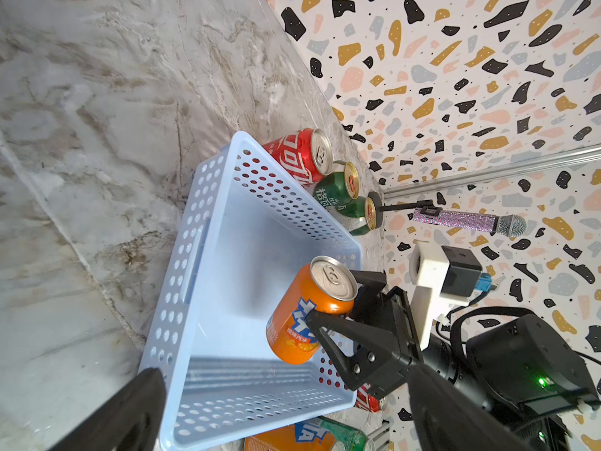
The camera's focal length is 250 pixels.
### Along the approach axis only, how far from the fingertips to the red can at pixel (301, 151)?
Still 23.9 cm.

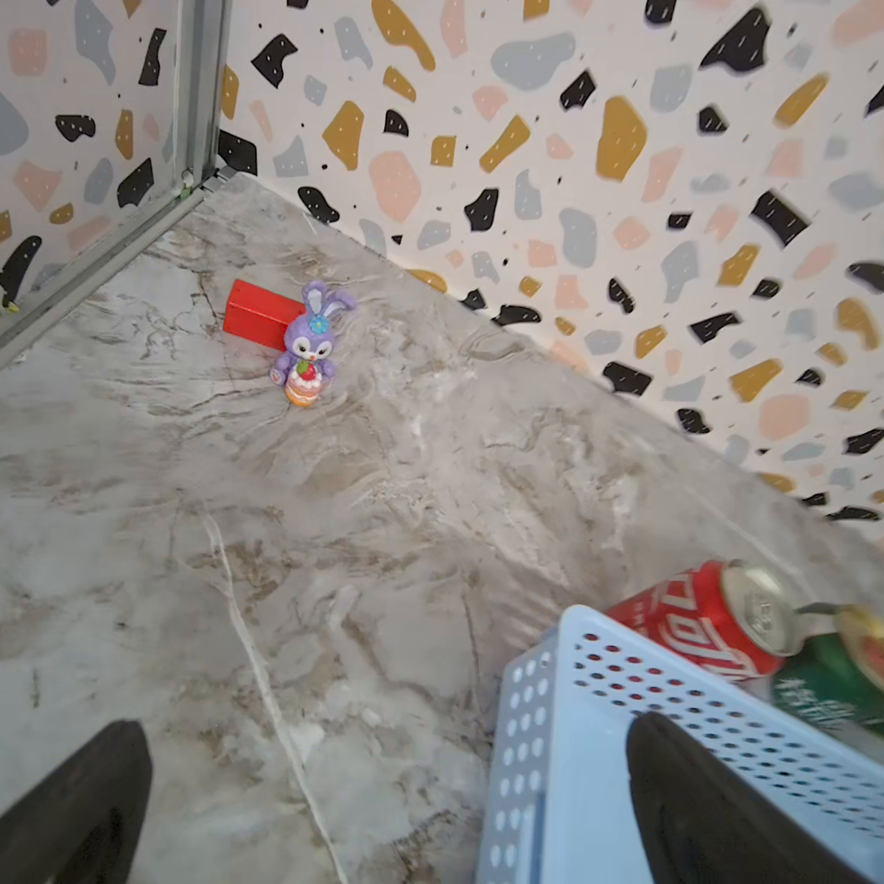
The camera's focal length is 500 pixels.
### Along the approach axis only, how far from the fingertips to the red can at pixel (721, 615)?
Still 14.3 cm.

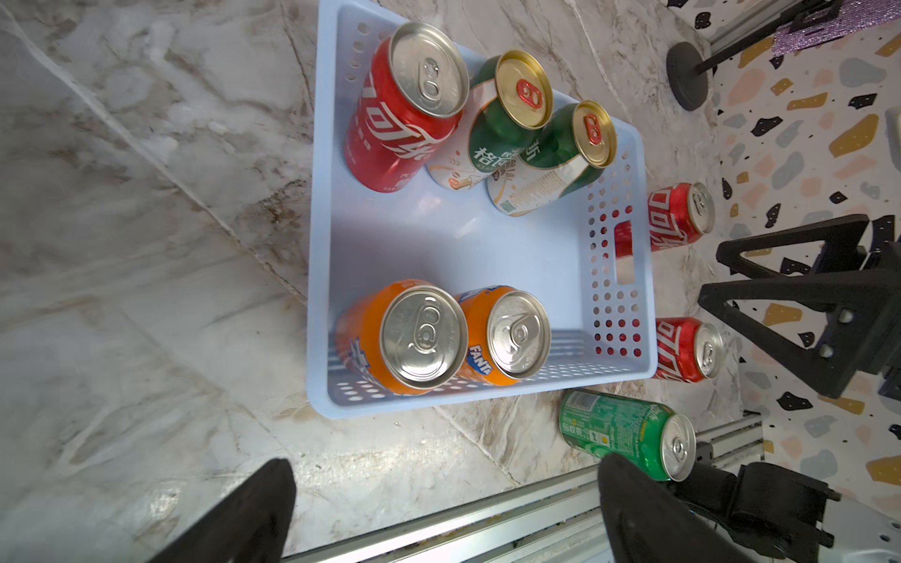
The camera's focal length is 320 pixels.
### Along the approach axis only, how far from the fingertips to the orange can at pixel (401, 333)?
Still 7.9 cm.

